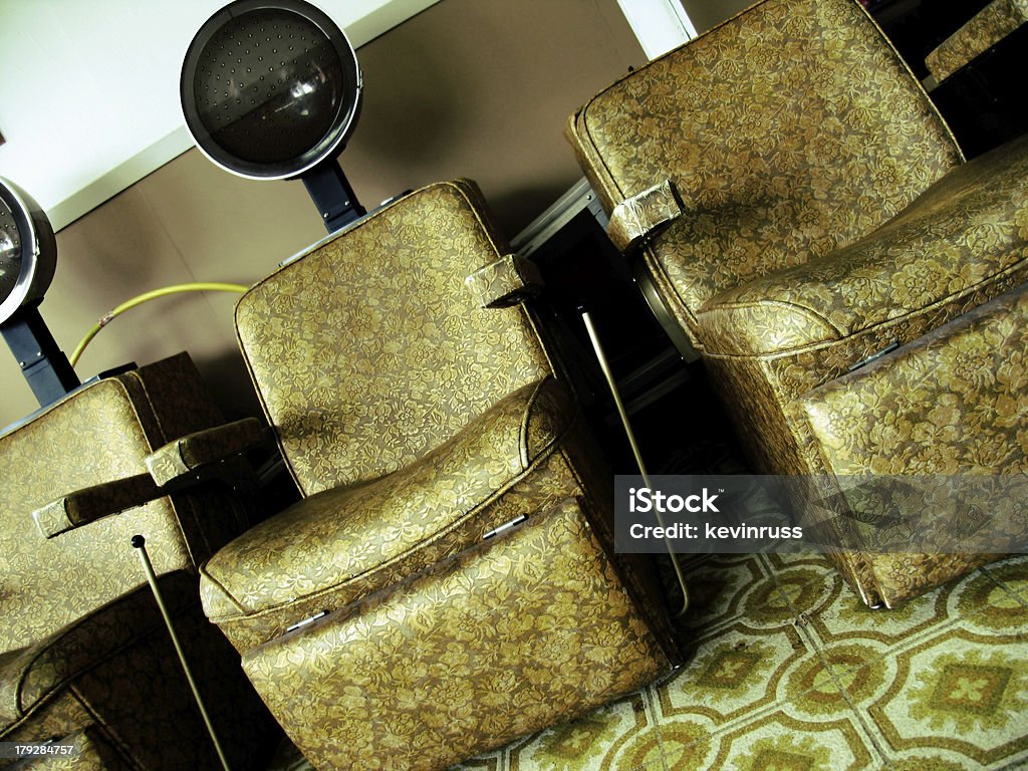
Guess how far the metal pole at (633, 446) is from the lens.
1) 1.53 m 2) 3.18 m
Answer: 1) 1.53 m
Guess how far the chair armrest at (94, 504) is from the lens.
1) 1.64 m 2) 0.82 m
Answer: 1) 1.64 m
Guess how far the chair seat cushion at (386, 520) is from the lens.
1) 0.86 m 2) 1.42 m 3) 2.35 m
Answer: 2) 1.42 m
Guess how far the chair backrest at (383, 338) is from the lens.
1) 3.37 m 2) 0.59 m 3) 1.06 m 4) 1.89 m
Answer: 4) 1.89 m
